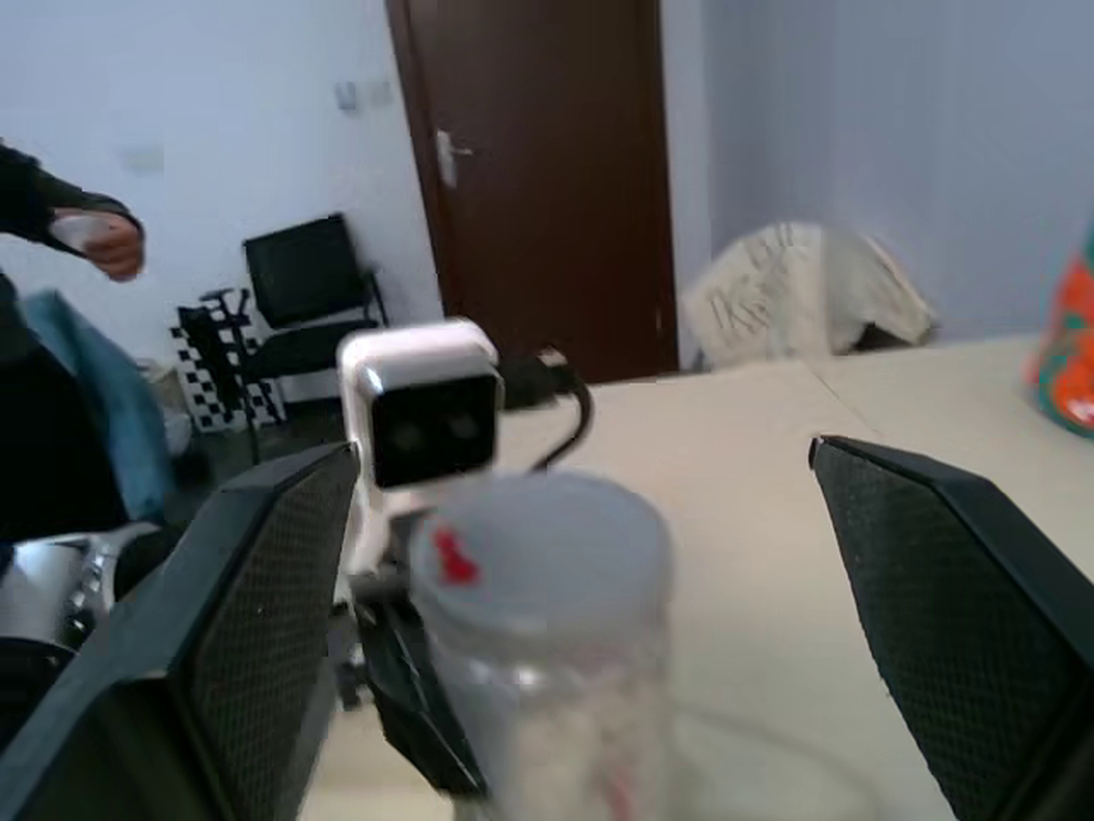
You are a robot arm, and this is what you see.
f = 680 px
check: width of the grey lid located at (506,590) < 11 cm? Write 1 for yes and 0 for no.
1
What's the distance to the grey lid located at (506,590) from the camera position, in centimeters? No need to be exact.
~13 cm.
